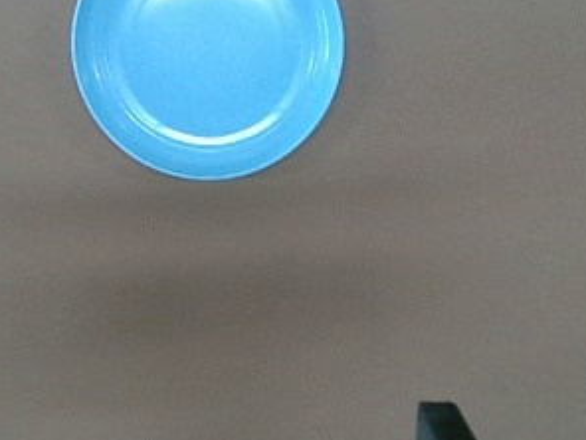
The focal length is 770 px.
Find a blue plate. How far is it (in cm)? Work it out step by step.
Position in the image: (206, 20)
Endpoints: (72, 43), (343, 43)
Size in pixels = 343 - 72 = 271 px
True size: about 19.6 cm
Depth = focal length * true size / size in pixels = 770 * 19.6 / 271 = 55.7 cm
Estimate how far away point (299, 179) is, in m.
0.597
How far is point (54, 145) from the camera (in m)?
0.588
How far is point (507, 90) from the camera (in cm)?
59.0
